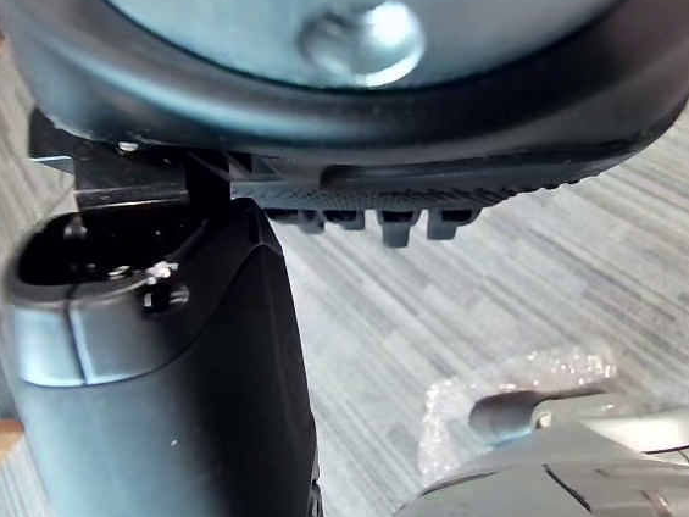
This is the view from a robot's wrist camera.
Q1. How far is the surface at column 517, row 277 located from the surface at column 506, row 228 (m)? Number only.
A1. 0.081

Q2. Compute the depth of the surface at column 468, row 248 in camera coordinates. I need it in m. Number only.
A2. 0.624

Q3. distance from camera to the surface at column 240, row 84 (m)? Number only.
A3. 0.049

